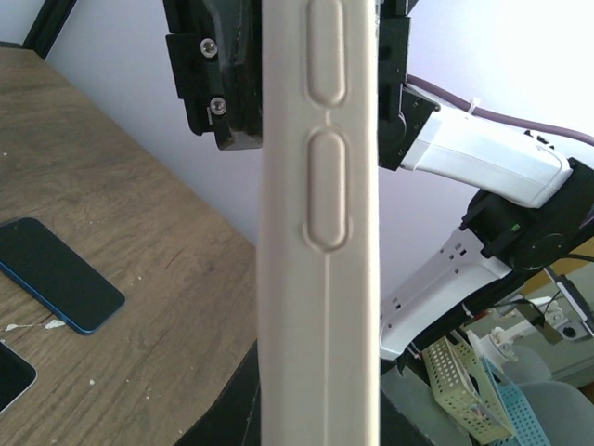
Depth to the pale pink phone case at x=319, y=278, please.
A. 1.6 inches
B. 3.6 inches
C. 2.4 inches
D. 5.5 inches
C.
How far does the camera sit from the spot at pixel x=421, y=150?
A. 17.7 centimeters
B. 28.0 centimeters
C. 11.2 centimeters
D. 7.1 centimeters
B.
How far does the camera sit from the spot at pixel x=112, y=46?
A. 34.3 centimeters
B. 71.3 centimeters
B.
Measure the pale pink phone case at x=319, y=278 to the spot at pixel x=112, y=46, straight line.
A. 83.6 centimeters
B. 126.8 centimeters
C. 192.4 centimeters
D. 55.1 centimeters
A.
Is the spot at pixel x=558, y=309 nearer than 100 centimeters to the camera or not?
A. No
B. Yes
B.
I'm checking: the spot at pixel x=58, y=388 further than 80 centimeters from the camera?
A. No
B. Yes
A.
